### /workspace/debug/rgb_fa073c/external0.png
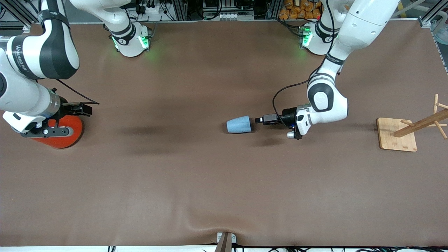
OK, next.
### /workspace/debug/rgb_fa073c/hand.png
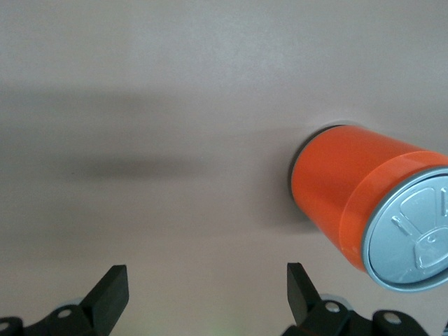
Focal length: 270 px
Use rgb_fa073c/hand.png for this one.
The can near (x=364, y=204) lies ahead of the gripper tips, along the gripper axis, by 14.3 cm.
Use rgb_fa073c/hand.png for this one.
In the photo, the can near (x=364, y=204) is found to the right of the gripper.
